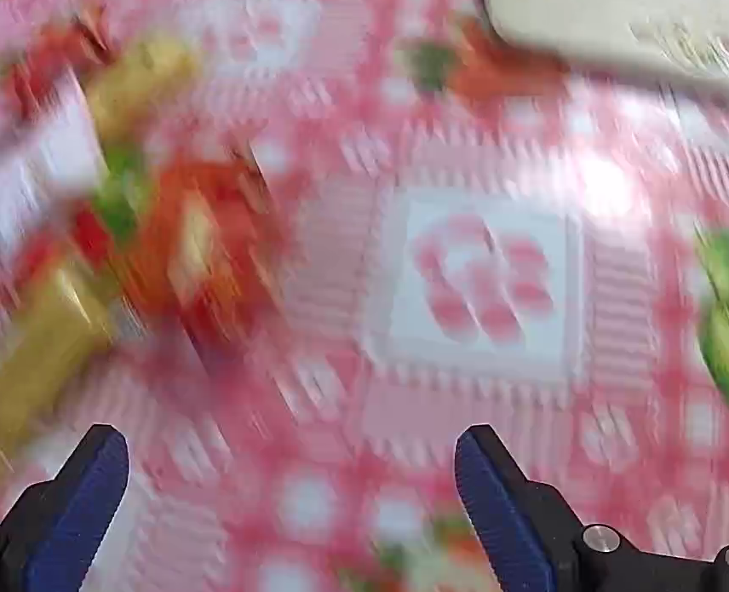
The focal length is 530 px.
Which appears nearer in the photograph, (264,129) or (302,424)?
(302,424)

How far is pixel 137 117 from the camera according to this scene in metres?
0.209

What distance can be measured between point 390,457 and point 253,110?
151 mm

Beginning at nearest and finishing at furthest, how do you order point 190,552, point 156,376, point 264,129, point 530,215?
point 190,552
point 156,376
point 530,215
point 264,129

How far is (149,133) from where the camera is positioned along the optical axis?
0.211 meters

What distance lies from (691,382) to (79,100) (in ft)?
0.821

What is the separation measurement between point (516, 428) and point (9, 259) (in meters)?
0.195

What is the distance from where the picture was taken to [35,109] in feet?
0.696

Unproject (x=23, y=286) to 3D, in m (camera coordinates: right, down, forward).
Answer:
(-0.120, -0.003, 0.158)

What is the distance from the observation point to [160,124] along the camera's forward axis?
0.697 ft

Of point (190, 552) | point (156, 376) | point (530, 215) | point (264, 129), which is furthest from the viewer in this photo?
point (264, 129)

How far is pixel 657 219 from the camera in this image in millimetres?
182

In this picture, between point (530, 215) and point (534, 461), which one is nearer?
point (534, 461)

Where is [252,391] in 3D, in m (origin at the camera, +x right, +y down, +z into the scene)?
(-0.035, 0.030, 0.161)

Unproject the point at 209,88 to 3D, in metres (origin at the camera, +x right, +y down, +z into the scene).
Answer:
(-0.069, -0.096, 0.220)

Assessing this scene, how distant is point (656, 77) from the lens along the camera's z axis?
212 mm

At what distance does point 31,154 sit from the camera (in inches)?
6.81

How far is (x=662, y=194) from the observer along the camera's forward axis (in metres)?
0.188

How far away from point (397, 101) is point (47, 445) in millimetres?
191

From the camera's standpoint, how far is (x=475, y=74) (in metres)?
0.217

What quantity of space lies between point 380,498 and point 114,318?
4.21 inches

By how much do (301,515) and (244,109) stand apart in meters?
0.164

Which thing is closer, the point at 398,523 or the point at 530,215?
the point at 398,523
